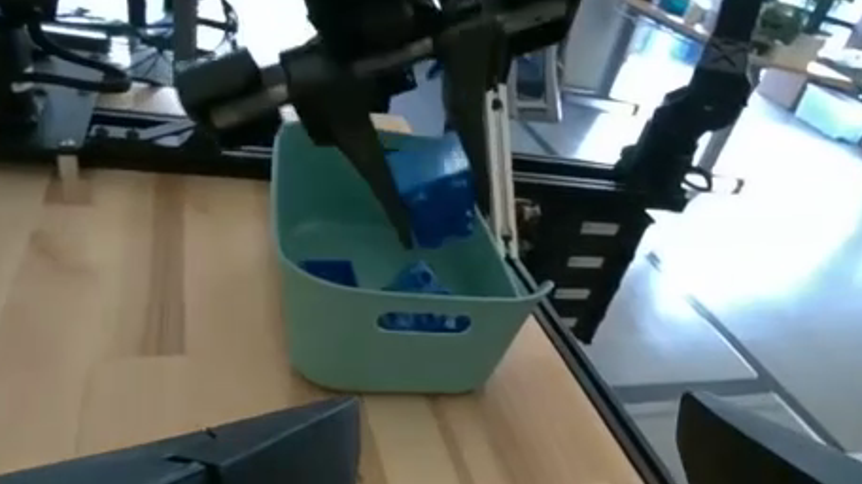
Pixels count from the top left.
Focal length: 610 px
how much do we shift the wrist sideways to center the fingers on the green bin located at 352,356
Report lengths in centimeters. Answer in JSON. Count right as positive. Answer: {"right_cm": -6.8}
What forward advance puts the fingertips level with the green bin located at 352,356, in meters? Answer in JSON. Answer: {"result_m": 0.189}
